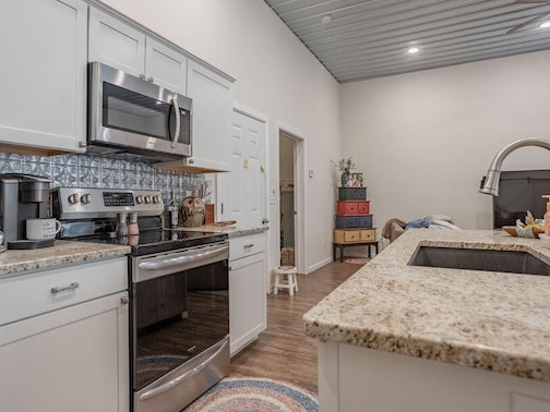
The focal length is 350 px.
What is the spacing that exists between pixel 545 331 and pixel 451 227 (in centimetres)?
459

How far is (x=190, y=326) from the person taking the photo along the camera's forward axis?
1.89m

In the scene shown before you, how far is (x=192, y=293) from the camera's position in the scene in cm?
191

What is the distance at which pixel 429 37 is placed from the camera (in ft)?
17.1

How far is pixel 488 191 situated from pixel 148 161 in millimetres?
2053

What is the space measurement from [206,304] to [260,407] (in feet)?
2.04

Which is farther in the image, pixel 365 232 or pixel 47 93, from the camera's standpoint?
pixel 365 232

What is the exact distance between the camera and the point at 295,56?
502cm

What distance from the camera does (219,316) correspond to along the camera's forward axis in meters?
2.16

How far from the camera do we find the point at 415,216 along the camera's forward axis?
651cm

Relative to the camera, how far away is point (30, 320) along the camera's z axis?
1.22m

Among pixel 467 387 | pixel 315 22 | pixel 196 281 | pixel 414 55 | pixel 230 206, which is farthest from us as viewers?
pixel 414 55

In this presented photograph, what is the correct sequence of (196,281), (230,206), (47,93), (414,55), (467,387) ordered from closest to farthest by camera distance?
1. (467,387)
2. (47,93)
3. (196,281)
4. (230,206)
5. (414,55)

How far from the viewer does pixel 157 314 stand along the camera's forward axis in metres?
1.69

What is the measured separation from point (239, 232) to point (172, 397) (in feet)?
3.47

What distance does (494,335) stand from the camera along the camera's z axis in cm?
52

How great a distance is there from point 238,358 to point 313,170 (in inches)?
145

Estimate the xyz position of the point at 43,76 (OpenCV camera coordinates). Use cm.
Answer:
(-104, -58, 155)

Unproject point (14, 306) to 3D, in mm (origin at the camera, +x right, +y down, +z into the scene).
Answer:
(-880, 341, 1173)

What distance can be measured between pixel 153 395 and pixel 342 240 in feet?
16.1

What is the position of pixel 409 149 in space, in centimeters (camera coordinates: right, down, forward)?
(246, -103, 654)

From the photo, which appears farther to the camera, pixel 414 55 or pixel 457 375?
pixel 414 55

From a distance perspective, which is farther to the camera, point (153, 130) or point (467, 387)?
point (153, 130)
